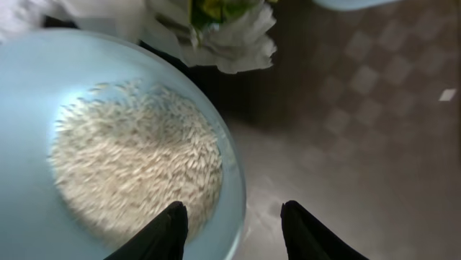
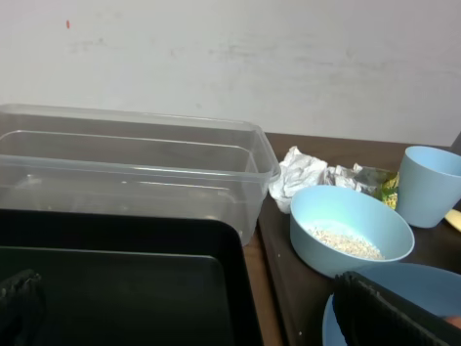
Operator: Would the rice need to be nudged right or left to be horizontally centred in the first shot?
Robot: Right
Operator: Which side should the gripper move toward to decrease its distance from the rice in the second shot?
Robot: Right
